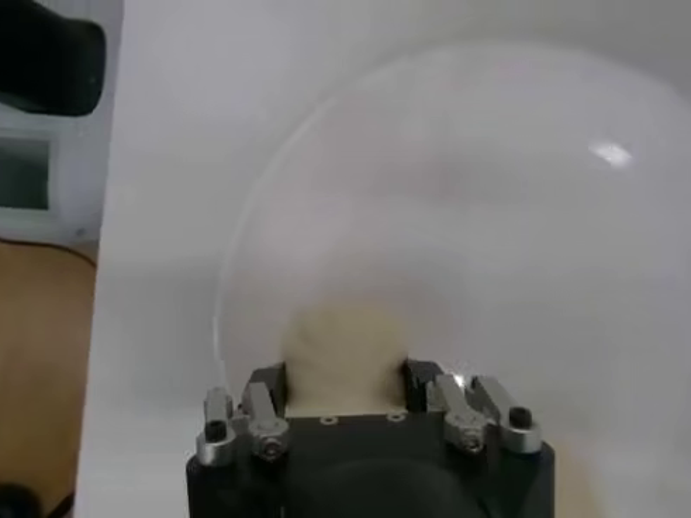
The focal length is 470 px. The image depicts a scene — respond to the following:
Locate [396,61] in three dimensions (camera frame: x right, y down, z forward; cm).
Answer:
(3.1, -12.1, 28.8)

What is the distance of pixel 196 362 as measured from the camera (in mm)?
267

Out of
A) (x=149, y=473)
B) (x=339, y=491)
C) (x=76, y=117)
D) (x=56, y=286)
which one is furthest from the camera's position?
(x=56, y=286)

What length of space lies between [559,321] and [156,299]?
9.33 inches

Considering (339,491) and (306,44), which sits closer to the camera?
(339,491)

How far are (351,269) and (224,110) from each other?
12.3 cm

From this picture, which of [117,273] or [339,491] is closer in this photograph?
[339,491]

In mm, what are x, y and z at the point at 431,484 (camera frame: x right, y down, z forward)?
(24, 62, 128)

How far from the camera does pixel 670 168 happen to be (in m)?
0.273

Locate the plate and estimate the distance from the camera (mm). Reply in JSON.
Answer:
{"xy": [543, 211], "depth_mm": 277}

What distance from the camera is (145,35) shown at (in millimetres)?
280

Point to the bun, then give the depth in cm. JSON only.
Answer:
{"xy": [346, 352], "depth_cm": 22.7}

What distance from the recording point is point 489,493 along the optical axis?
0.435 ft

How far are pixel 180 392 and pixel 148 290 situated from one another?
63 mm

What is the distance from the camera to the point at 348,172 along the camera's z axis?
266 millimetres

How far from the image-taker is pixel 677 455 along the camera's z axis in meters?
0.272

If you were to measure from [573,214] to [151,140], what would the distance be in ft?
0.836

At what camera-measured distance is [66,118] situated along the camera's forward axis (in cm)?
76.1

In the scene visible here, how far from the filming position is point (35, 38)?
0.706m
